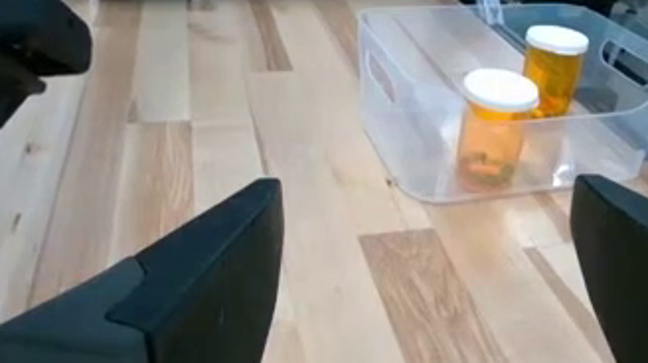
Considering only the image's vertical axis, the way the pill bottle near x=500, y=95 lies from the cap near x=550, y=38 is down.
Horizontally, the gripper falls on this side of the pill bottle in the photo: left
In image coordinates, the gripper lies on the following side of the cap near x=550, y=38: left.
